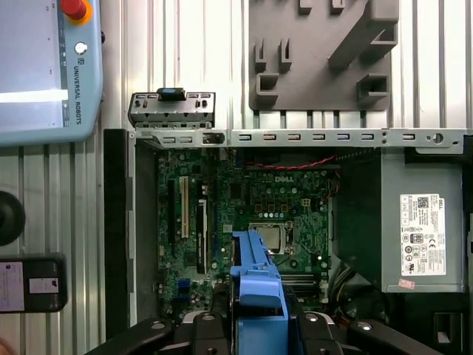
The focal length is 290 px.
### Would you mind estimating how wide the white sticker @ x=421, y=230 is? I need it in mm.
42 mm

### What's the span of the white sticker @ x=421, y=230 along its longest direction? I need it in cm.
7.7 cm

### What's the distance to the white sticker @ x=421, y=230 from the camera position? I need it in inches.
10.8 in

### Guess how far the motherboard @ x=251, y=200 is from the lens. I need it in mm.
416 mm

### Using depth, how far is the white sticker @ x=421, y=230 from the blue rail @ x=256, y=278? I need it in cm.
22.2 cm

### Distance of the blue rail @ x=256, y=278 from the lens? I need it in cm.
12.8 cm

